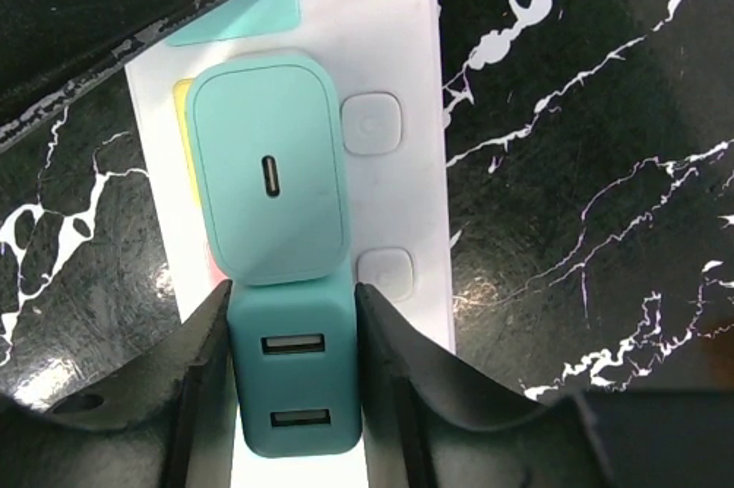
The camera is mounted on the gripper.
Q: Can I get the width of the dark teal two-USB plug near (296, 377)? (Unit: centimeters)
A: 2.6 centimetres
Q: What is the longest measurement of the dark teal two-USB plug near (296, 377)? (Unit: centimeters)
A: 8.2 centimetres
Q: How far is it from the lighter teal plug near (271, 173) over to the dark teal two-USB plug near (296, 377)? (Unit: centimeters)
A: 4.2 centimetres
